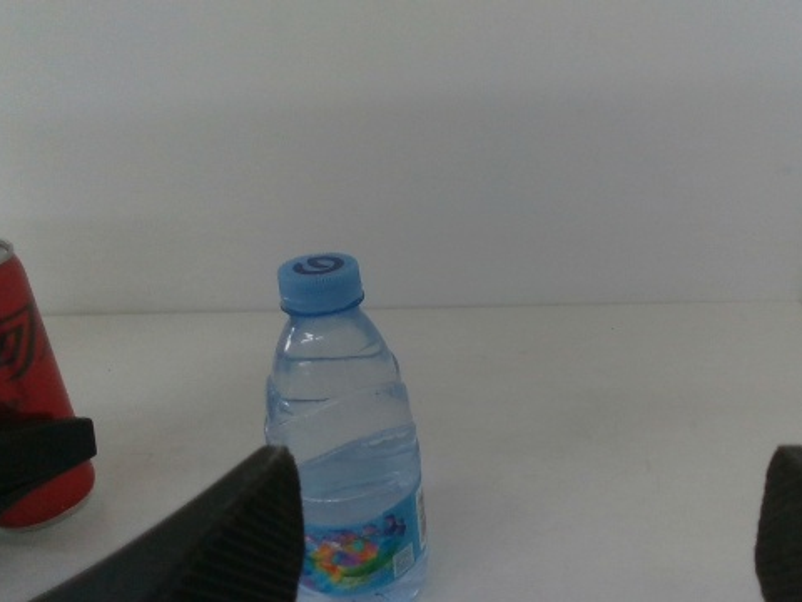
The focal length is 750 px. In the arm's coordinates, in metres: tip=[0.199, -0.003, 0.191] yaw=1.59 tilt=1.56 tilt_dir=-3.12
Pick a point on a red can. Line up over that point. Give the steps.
Red can: pixel (10, 385)
Where the gripper would land: below the picture
Gap right in the picture: about -0.252 m
Gap up in the picture: about 0.237 m
Picture right, in the arm's axes = (cos(yaw), sin(yaw)) = (cos(1.59), sin(1.59)) = (-0.019, 1.000)
Picture up, in the arm's axes = (-sin(yaw), cos(yaw)) = (-1.000, -0.019)
Move = gap right * picture right + gap up * picture up = -0.252 * (-0.019, 1.000) + 0.237 * (-1.000, -0.019) = (-0.232, -0.257) m
New position = tip + move = (0.199, -0.003) + (-0.232, -0.257) = (-0.033, -0.260) m
Length of the move = sqrt((-0.232)^2 + (-0.257)^2) = 0.346 m
Lined up before the move (within 0.02 m)? 0.346 >= 0.02, so no
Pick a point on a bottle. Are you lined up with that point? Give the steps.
Bottle: pixel (336, 417)
Where the gripper would land: below the picture
Gap right in the picture: about -0.074 m
Gap up in the picture: about 0.169 m
Picture right, in the arm's axes = (cos(yaw), sin(yaw)) = (cos(1.59), sin(1.59)) = (-0.019, 1.000)
Picture up, in the arm's axes = (-sin(yaw), cos(yaw)) = (-1.000, -0.019)
Move = gap right * picture right + gap up * picture up = -0.074 * (-0.019, 1.000) + 0.169 * (-1.000, -0.019) = (-0.168, -0.077) m
New position = tip + move = (0.199, -0.003) + (-0.168, -0.077) = (0.031, -0.080) m
Length of the move = sqrt((-0.168)^2 + (-0.077)^2) = 0.185 m
Lined up (within 0.02 m)? 0.185 >= 0.02, so no
